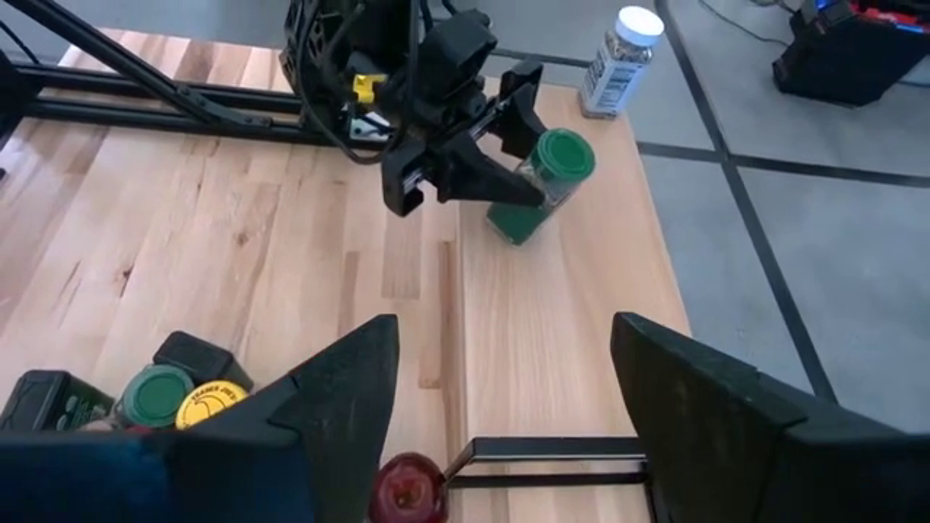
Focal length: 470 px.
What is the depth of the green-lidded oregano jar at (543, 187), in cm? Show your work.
Actual size ≈ 4.3 cm
Edges: (519, 165), (561, 203)
Size in pixels = √((561 − 519)² + (203 − 165)²) = 57 px
Distance from the camera = focal length × actual size ÷ size in pixels = 470 × 4.3 ÷ 57 = 35.5 cm
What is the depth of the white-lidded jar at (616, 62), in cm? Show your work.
Actual size ≈ 5.0 cm
Edges: (597, 53), (642, 74)
Size in pixels = √((642 − 597)² + (74 − 53)²) = 50 px
Distance from the camera = focal length × actual size ÷ size in pixels = 470 × 5.0 ÷ 50 = 47.0 cm
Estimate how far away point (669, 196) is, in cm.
179.9
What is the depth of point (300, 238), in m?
0.548
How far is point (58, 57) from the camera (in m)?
0.620
